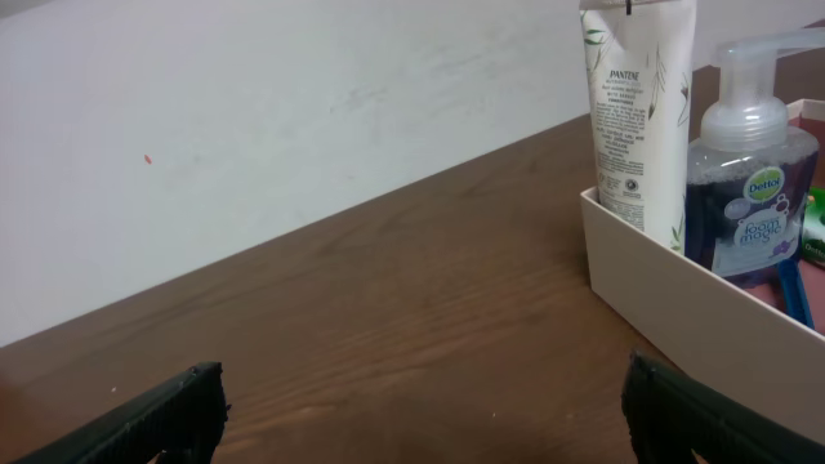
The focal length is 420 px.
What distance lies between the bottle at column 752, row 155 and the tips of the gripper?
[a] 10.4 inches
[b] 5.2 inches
a
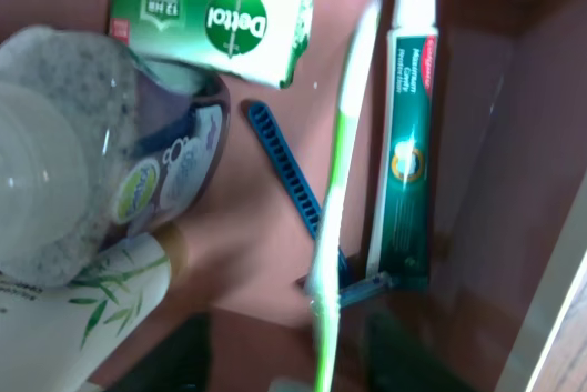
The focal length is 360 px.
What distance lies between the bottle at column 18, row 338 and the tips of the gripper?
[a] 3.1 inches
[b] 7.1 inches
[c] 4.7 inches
a
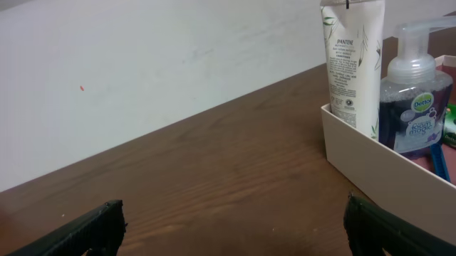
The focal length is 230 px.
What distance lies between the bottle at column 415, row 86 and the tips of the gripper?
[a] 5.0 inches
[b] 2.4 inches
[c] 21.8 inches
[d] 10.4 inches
d
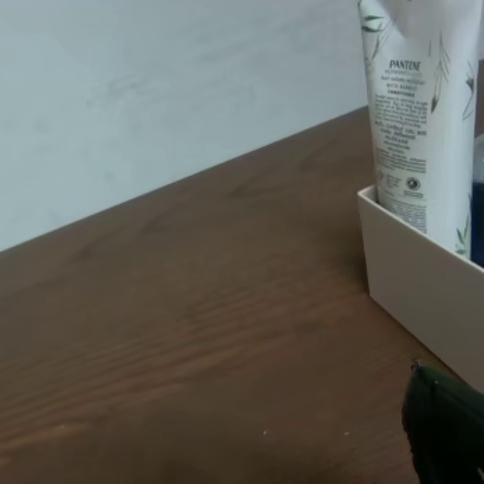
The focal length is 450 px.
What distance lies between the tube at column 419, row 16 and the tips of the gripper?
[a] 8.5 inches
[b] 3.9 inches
a
